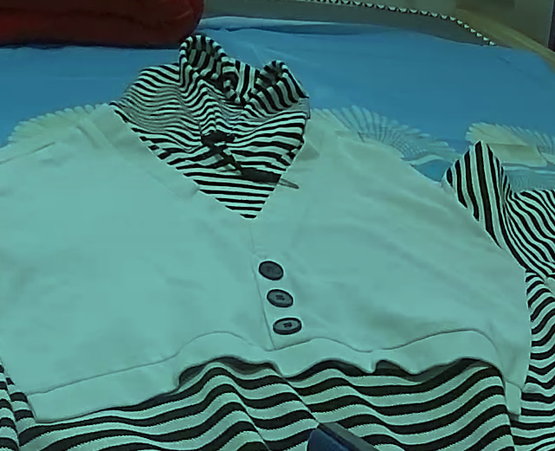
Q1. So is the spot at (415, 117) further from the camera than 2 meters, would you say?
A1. No

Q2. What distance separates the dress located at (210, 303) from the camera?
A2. Approx. 0.452 meters

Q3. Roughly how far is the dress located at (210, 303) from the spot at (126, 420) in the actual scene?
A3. Approx. 0.124 meters

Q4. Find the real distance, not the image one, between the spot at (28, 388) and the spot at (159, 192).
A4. Approx. 0.272 meters

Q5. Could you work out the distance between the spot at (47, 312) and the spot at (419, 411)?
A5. Approx. 0.262 meters

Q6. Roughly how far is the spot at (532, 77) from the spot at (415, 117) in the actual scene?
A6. Approx. 0.469 meters

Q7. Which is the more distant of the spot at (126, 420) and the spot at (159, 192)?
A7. The spot at (159, 192)

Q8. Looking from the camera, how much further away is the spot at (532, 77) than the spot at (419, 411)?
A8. Approx. 0.826 meters

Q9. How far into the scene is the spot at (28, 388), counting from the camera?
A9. Approx. 0.356 meters

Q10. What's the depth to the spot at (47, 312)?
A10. Approx. 0.426 meters

